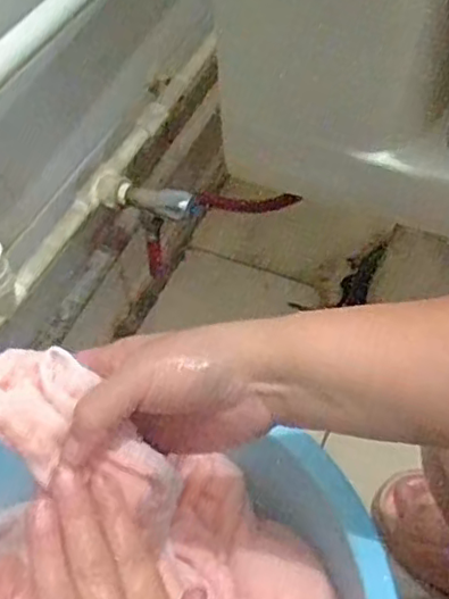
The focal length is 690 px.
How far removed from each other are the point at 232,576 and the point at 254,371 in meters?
0.195

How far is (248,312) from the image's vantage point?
1050 millimetres

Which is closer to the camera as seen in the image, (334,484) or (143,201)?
(334,484)

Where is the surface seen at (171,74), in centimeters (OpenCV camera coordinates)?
(-6.7, -28.4, 85.2)

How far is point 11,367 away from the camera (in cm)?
35.5

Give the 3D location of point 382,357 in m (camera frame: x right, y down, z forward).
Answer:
(0.077, 0.028, 0.337)

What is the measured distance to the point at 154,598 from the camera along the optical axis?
335 millimetres

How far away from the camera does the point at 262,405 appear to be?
35.4cm

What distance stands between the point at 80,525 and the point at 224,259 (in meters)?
0.744

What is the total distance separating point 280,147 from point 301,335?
0.930 feet

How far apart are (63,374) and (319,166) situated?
1.055 feet

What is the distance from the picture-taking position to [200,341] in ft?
1.141

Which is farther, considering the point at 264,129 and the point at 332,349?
the point at 264,129

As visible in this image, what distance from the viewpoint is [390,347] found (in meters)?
0.338

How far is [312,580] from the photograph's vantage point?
490mm

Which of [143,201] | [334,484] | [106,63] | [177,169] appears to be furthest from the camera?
[177,169]

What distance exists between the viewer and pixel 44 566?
32.9cm

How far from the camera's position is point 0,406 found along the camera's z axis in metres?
0.337

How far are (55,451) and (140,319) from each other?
68.9 centimetres

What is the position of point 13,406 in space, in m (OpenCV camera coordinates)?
(-0.097, 0.048, 0.339)

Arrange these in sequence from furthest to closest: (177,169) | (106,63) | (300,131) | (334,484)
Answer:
1. (177,169)
2. (106,63)
3. (300,131)
4. (334,484)

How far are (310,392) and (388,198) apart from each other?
29.3 cm
